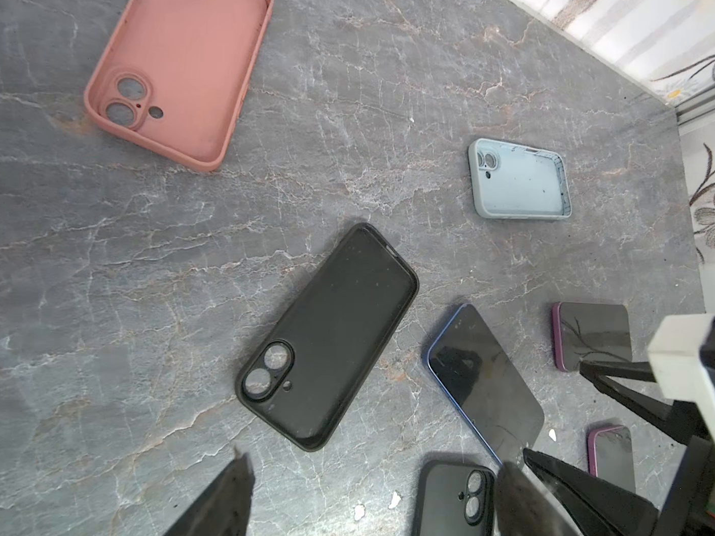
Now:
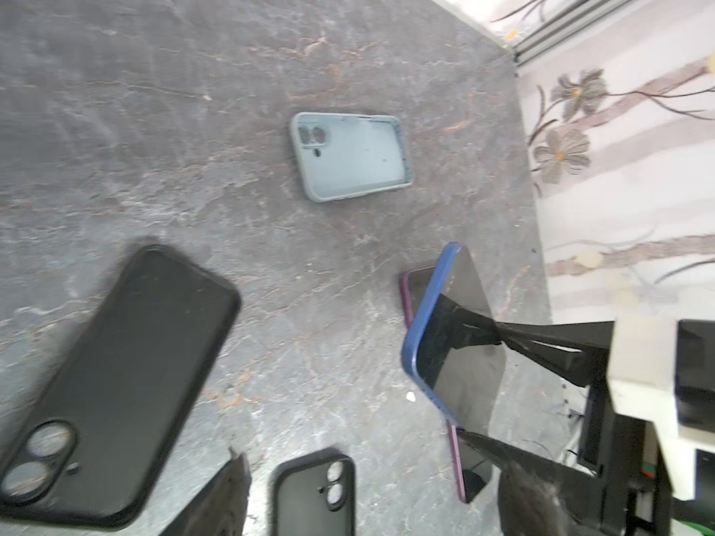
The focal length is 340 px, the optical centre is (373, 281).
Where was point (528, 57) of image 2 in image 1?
[692, 116]
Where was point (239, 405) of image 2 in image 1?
[402, 380]
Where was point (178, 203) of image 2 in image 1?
[382, 196]
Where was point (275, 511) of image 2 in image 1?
[420, 497]
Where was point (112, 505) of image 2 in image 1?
[305, 429]
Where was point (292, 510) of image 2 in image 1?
[435, 504]
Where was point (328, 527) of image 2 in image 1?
out of view
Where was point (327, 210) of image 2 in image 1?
[490, 226]
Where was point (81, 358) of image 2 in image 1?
[305, 299]
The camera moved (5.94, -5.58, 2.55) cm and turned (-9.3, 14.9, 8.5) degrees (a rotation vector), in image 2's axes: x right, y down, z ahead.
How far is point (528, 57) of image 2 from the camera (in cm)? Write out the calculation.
In image 1: (692, 116)
Lens distortion: small, but non-square pixels can throw off triangulation
Depth ≈ 69.9 cm
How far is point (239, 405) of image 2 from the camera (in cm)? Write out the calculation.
In image 1: (402, 380)
Lens distortion: small, but non-square pixels can throw off triangulation
Depth ≈ 25.4 cm
